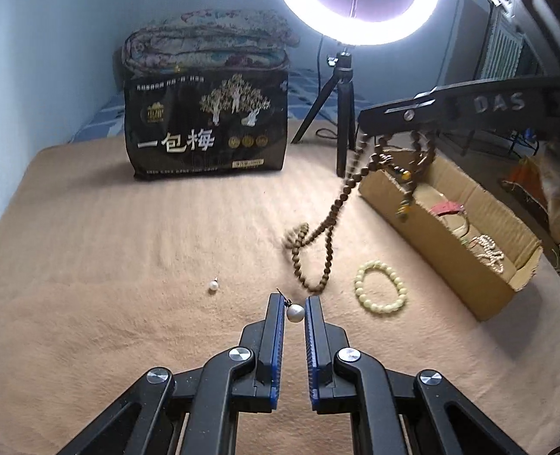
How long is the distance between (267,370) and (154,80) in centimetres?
37.0

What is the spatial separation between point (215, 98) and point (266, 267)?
9.45 inches

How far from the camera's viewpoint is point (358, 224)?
0.328 meters

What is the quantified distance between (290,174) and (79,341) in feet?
1.157

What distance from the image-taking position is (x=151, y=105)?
310 millimetres

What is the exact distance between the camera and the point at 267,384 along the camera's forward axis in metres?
0.069

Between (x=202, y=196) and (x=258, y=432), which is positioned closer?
(x=258, y=432)

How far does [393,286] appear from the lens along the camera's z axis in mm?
257

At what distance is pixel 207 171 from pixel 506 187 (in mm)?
1864

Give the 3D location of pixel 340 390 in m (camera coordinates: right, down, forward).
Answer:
(0.017, 0.048, 0.066)

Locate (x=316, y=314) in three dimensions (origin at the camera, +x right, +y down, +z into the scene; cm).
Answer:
(1.5, 3.5, 10.3)

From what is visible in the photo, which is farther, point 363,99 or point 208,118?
point 363,99

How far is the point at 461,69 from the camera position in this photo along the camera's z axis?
162.8 cm

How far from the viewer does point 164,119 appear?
325 millimetres

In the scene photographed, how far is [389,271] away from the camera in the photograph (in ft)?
0.880

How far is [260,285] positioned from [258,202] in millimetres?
128

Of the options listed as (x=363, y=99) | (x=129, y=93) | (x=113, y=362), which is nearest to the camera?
(x=113, y=362)

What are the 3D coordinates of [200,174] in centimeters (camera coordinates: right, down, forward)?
(-12.0, -8.0, 38.2)

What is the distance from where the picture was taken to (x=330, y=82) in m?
0.387

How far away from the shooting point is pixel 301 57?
1446 millimetres

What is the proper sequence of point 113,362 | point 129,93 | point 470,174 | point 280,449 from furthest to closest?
point 470,174 → point 129,93 → point 113,362 → point 280,449

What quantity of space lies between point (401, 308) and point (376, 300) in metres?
0.028

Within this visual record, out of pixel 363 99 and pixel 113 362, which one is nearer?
pixel 113 362
